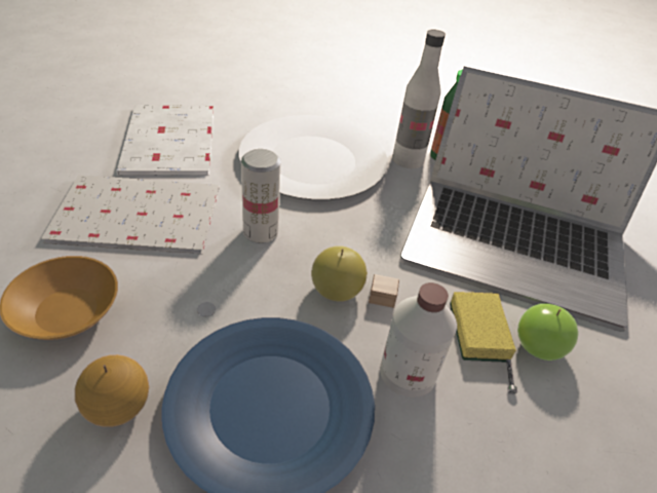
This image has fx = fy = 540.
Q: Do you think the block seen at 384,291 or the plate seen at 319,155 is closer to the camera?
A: the block
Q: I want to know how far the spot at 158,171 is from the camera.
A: roughly 88.6 cm
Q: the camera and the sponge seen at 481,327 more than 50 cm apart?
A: yes
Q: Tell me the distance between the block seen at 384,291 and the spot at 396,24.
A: roughly 101.4 cm
